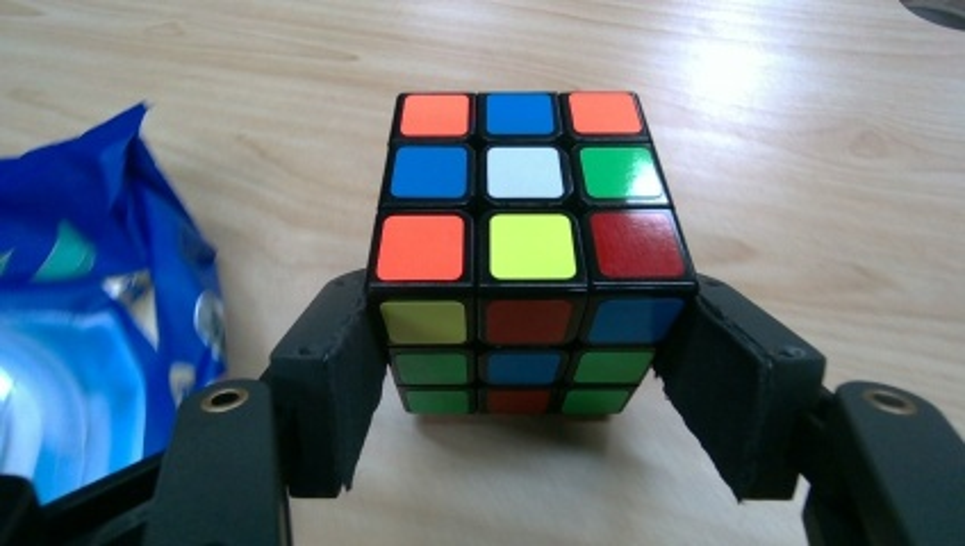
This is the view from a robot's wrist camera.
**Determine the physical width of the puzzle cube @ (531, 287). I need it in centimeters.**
roughly 5.1 cm

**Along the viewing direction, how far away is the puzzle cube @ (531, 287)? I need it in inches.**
roughly 3.0 in

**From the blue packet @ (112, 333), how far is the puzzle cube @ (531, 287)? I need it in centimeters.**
roughly 13.3 cm

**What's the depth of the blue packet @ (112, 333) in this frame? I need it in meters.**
roughly 0.142 m

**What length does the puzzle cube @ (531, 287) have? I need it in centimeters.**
roughly 7.4 cm

